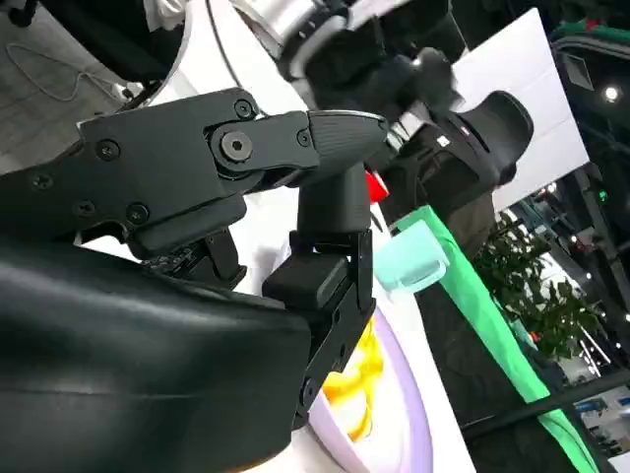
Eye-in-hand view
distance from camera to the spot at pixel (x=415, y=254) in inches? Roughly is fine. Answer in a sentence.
The depth is 20 inches.

